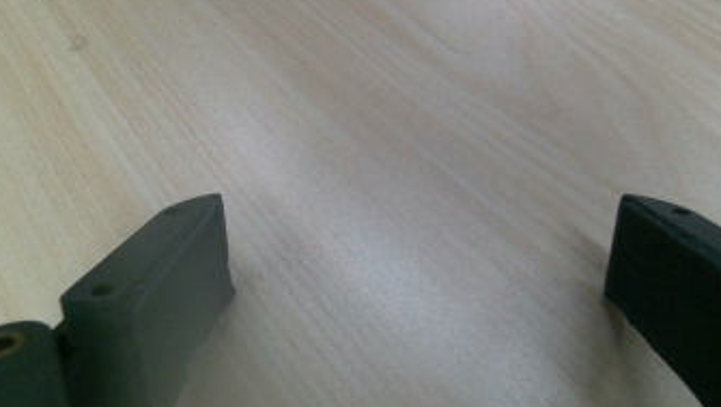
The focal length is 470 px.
Input: In this picture, how far from the camera is the point at (308, 255)? Use a full sentence.
Output: The z-distance from the camera to the point at (308, 255) is 10.8 cm.
Input: Let me know the depth of the point at (5, 3). Use a full sentence.
Output: The range from the camera to the point at (5, 3) is 14.9 cm.
Input: Tell me how far into the scene the point at (625, 121) sits, measured from the camera. Use a full sentence.
Output: The point at (625, 121) lies at roughly 12.1 cm from the camera.
Input: the camera and the point at (115, 205) more than 22 cm apart? (Y/N)
Output: N
Input: Could you estimate how far the point at (631, 46) is from the camera? Use a full sentence.
Output: The depth of the point at (631, 46) is 13.2 cm.
Input: Please tell me the depth of the point at (168, 76) as seen from the camera. Use a full sentence.
Output: The distance from the camera to the point at (168, 76) is 13.3 cm.
Input: Depth to the point at (425, 156), please. Use a full sentence.
Output: The distance between the lens and the point at (425, 156) is 11.8 cm.
